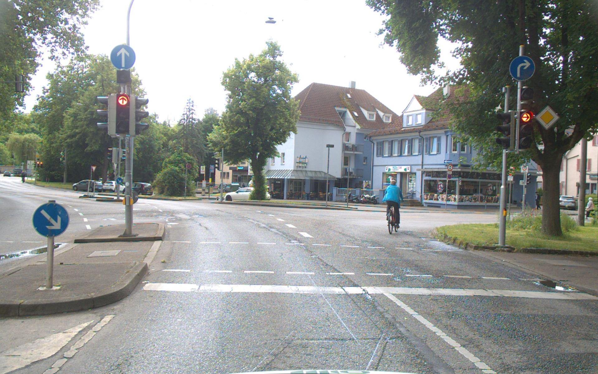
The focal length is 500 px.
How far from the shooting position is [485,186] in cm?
5248

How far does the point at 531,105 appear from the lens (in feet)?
56.9

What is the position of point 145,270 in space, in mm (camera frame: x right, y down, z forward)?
(-2489, 1293, 7894)

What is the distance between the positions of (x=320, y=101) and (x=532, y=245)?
51.8 meters

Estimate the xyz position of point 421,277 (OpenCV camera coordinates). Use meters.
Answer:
(2.00, 1.52, 8.57)

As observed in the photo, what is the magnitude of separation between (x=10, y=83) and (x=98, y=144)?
4181 cm

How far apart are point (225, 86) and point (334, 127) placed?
25291 millimetres

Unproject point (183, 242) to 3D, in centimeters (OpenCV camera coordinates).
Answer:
(-298, 137, 1244)

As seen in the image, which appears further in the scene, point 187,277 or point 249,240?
point 249,240

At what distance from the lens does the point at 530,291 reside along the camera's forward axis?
25.3 feet

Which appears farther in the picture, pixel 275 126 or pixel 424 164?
pixel 424 164

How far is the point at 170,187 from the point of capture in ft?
149

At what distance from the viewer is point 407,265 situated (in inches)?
389

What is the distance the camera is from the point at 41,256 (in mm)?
10251

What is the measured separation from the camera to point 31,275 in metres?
7.24

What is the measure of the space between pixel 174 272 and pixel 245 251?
2.97 metres

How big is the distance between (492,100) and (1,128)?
43156mm

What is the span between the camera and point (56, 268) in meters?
7.86

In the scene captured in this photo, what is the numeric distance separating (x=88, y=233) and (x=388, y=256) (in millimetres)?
8877

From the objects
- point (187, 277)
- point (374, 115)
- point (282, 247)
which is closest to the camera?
point (187, 277)

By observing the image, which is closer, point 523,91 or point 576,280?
point 576,280

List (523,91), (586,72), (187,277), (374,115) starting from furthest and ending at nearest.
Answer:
(374,115)
(523,91)
(586,72)
(187,277)

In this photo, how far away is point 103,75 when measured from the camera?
2772 inches
